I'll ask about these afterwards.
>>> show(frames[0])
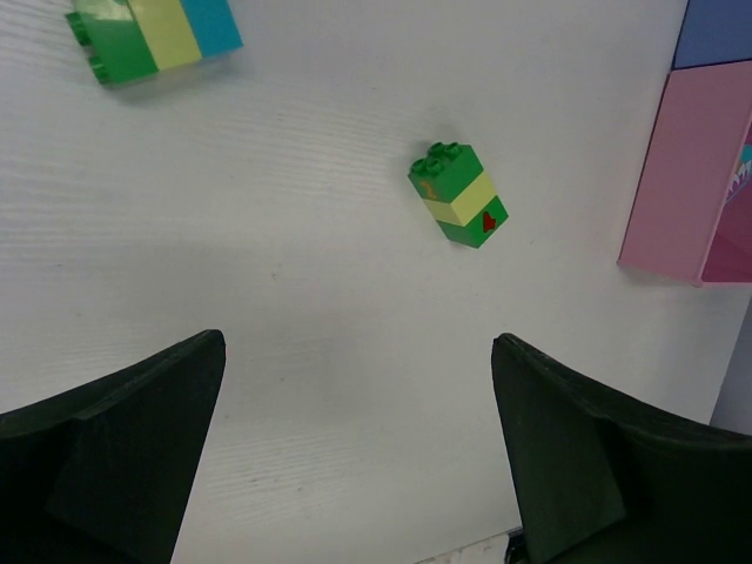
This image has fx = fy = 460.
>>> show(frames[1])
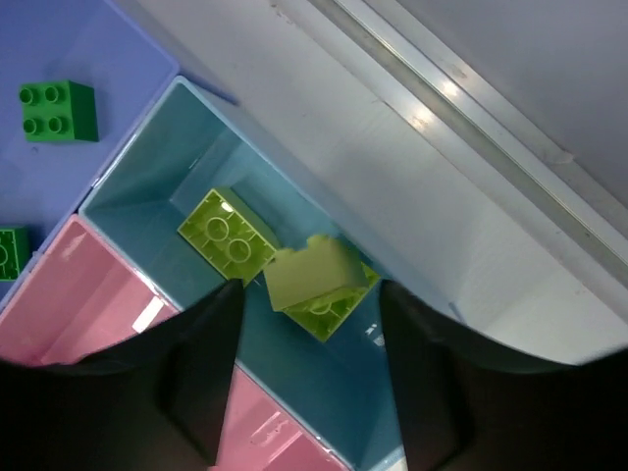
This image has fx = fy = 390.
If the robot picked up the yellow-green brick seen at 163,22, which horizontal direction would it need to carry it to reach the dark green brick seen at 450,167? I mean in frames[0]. right
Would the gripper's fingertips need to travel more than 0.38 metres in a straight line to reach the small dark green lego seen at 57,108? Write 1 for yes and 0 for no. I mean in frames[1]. 0
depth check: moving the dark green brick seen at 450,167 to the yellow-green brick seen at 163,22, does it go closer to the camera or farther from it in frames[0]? closer
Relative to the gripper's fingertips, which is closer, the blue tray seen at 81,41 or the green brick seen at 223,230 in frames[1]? green brick
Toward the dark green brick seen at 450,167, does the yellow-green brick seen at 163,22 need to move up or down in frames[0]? down
